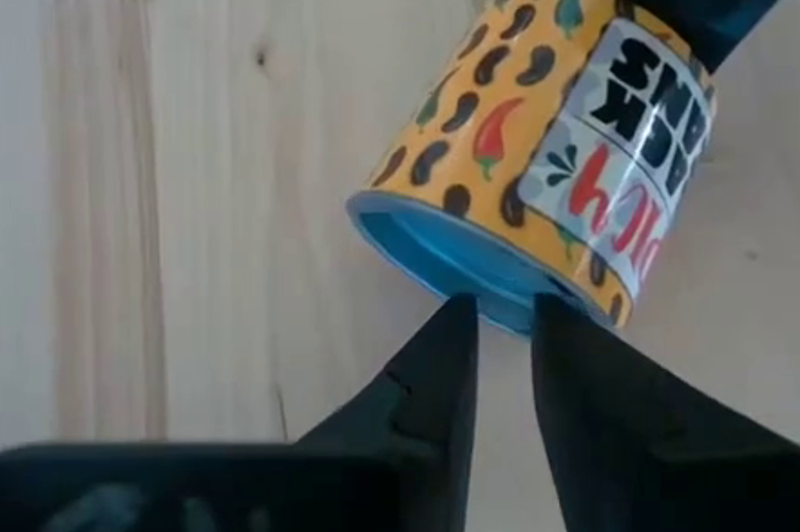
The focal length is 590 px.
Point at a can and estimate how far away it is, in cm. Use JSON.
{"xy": [516, 201], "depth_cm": 10.9}
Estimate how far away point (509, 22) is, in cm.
12.6
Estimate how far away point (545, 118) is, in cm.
11.3
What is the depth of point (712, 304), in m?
0.17
